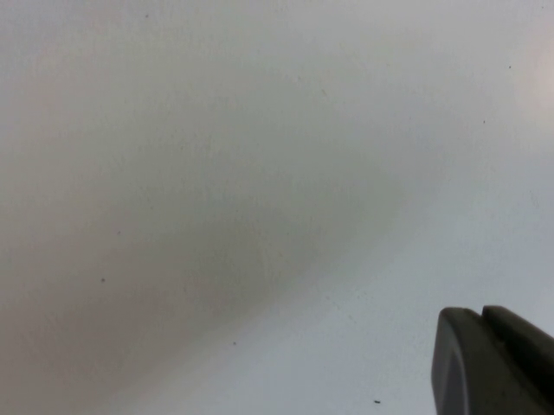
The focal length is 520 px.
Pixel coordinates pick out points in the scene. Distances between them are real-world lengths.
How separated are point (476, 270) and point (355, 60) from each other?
0.264 feet

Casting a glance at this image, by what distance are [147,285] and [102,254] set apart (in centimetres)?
1.4

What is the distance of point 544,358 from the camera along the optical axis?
0.088 meters

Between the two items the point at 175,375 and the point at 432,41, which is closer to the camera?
the point at 175,375

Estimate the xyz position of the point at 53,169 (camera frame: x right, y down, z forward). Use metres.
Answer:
(-0.055, -0.013, 0.132)

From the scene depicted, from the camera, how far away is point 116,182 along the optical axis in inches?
5.39

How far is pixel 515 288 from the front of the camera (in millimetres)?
182

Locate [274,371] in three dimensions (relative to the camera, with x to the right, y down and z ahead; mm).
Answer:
(0, 42, 144)

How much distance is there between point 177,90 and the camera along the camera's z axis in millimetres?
148

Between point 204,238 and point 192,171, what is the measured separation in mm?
19

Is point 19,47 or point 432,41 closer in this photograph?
point 19,47

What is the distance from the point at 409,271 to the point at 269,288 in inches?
1.90

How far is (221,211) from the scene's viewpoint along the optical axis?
0.146 metres

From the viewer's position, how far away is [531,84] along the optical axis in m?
0.203

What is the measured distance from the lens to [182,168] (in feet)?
0.473

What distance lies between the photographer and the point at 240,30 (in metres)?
0.158

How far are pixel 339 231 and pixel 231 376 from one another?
5.3 cm

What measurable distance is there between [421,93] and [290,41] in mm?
50

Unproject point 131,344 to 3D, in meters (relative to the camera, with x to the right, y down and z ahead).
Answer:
(-0.035, 0.031, 0.131)

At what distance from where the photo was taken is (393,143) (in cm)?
17.3
